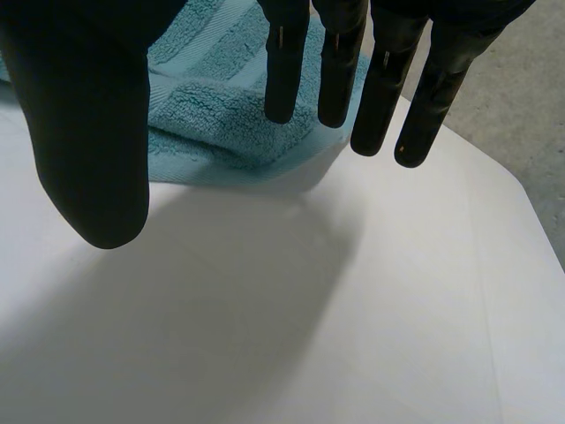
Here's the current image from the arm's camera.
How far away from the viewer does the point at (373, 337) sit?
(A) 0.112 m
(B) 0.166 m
B

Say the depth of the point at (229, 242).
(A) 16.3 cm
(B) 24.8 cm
A

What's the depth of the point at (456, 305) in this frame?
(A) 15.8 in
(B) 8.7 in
B

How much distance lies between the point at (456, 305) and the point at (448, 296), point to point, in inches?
0.3 in

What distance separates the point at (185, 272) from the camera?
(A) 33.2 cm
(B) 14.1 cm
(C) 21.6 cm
B

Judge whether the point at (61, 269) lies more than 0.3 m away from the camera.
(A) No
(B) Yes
A

